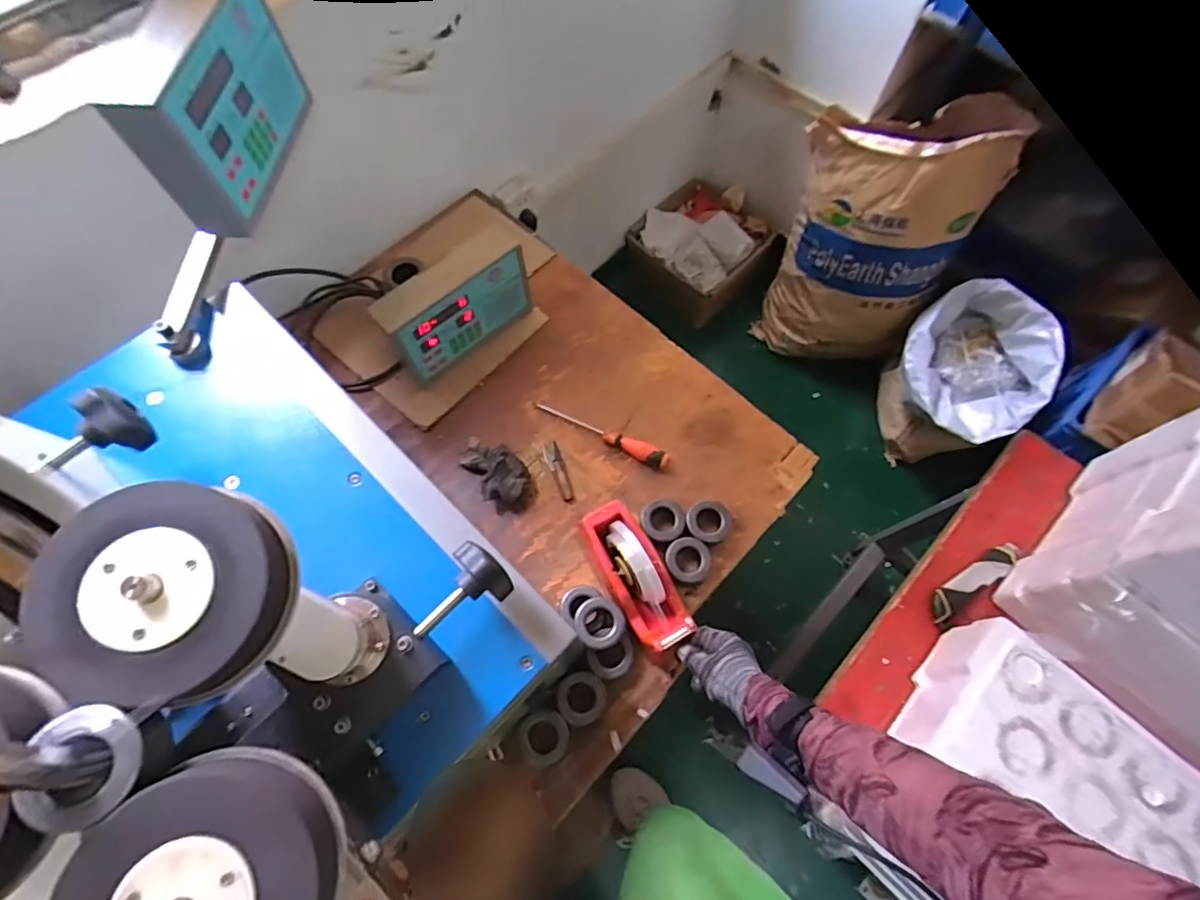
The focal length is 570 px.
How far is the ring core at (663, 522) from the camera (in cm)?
79.5
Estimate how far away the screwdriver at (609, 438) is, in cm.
85.3
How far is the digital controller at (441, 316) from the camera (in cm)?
85.0
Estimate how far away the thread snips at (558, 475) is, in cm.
84.5
